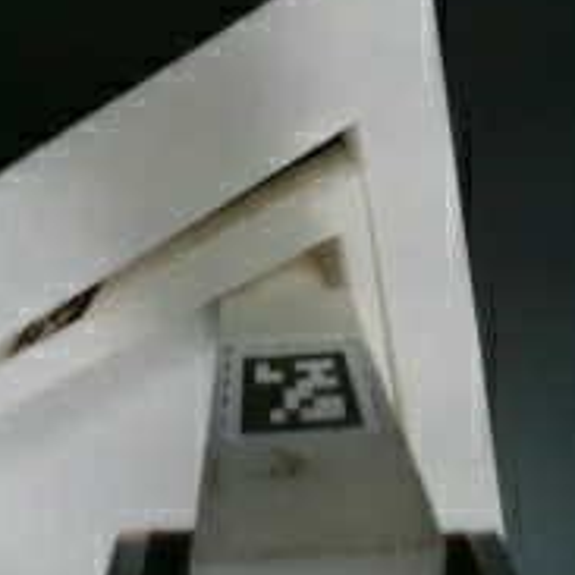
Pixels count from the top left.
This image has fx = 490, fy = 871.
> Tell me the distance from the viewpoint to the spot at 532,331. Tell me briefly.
About 15.6cm from the camera.
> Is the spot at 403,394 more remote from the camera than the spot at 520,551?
No
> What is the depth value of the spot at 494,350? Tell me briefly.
Roughly 15.6cm from the viewpoint.
